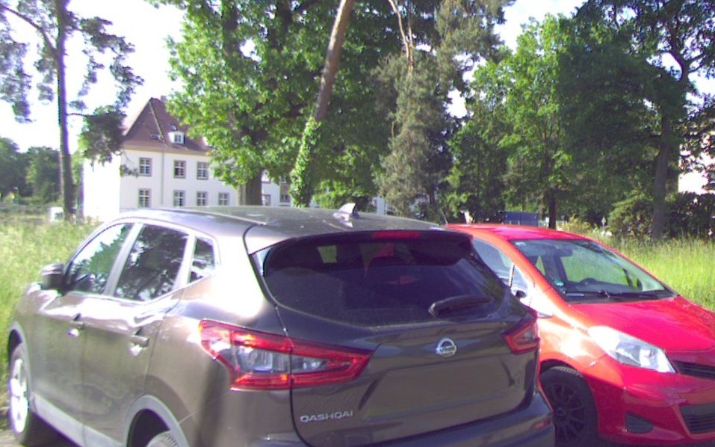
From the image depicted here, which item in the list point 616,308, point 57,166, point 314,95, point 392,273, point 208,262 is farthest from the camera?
point 57,166

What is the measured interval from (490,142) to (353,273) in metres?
53.7

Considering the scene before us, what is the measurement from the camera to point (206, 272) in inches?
126

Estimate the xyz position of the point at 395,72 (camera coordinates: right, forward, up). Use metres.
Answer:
(1.42, 26.76, 5.24)

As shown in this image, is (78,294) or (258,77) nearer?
(78,294)

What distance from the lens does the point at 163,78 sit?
3363 cm

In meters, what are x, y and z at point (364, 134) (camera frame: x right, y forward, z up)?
(0.37, 30.61, 3.49)

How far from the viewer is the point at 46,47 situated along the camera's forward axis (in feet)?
140

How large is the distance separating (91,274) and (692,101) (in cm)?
3238

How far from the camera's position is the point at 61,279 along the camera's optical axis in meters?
4.76

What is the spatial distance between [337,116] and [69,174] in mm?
19138

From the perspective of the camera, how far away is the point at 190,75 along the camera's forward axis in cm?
3295

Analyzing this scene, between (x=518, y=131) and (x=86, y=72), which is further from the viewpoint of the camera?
(x=518, y=131)

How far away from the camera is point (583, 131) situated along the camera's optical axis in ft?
110

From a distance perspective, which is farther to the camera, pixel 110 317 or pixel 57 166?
pixel 57 166

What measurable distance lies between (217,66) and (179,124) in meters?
3.65

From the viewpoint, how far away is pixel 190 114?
3232 centimetres

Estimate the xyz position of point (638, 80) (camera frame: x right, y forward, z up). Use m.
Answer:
(11.11, 28.19, 5.46)

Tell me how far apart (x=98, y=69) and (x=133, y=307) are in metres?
44.3

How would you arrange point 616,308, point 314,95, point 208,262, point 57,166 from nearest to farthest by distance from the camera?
point 208,262, point 616,308, point 314,95, point 57,166

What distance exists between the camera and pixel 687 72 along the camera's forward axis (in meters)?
33.4

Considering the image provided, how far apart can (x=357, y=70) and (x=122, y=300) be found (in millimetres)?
25593

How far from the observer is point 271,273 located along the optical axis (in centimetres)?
292
